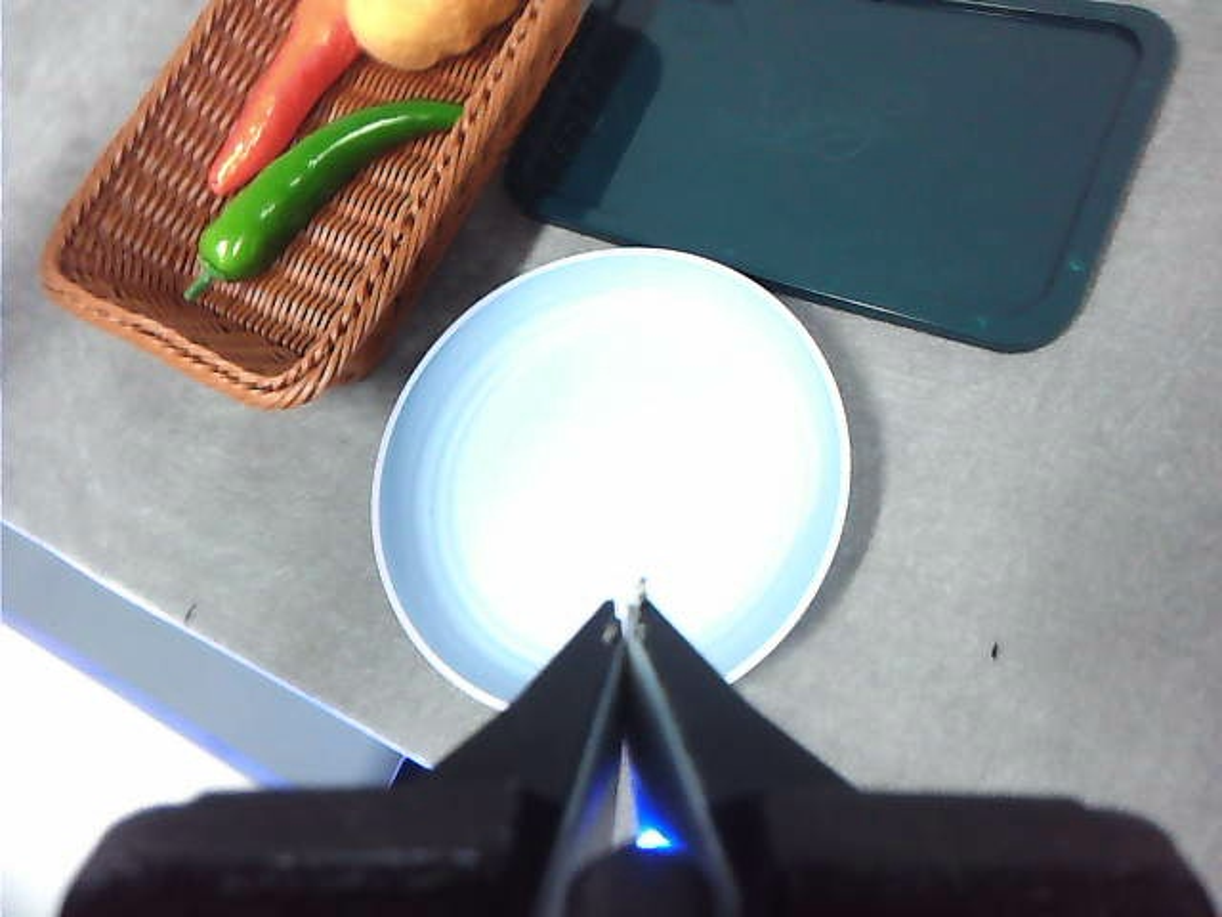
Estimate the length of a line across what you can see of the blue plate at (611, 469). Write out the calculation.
Real span ~ 19.7 cm
Edges: (373, 499), (849, 445)
Span in the image = sqrt((849 - 373)**2 + (499 - 445)**2) = 479 px
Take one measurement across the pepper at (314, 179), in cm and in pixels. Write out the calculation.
Real span ~ 13.6 cm
Edges: (201, 266), (420, 99)
Span in the image = sqrt((420 - 201)**2 + (266 - 99)**2) = 275 px
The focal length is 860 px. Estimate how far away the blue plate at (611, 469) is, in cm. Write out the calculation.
Depth = focal length * real span / span in the image = 860 * 19.7 / 479 = 35.4 cm
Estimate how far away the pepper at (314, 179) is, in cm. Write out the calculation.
Depth = focal length * real span / span in the image = 860 * 13.6 / 275 = 42.5 cm
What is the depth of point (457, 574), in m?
0.372
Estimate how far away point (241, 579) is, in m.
0.401
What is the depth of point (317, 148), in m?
0.424
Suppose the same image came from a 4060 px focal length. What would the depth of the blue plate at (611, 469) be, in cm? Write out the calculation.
Depth = focal length * real span / span in the image = 4060 * 19.7 / 479 = 167.0 cm
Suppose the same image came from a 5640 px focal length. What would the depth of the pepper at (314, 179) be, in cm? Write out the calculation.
Depth = focal length * real span / span in the image = 5640 * 13.6 / 275 = 278.9 cm
